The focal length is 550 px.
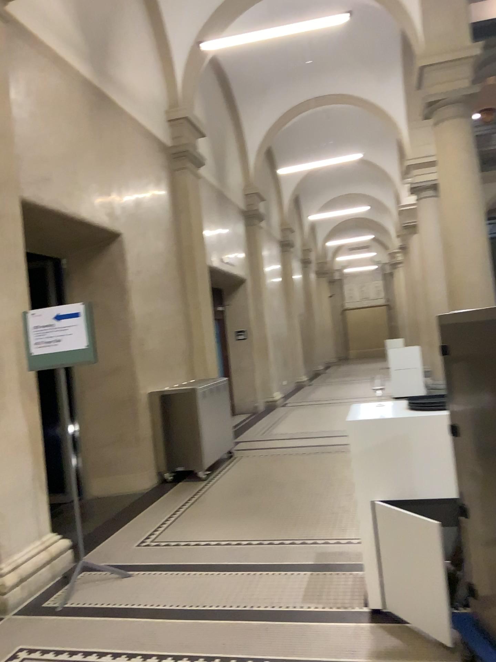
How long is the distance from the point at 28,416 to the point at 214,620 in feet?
6.01

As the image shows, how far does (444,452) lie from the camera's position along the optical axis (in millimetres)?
2701

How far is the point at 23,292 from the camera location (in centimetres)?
386

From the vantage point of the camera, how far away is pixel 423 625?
255 centimetres

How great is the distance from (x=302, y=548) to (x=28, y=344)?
231 centimetres

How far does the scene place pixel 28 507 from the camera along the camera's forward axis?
3.69 metres

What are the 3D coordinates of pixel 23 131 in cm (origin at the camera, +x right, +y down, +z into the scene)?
(-178, -155, 434)

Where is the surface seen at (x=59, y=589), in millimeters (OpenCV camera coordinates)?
(-1178, 1617, 3424)

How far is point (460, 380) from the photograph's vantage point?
7.00 ft

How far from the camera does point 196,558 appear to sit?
12.2 feet

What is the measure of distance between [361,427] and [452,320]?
36.7 inches

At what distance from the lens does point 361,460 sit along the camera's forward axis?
9.20ft

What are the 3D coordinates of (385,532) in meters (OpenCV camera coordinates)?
(0.67, 1.00, 2.72)

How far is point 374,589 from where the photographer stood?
283 cm

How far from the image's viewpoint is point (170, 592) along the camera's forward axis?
129 inches

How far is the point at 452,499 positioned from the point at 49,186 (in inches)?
148

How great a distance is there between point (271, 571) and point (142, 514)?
176cm
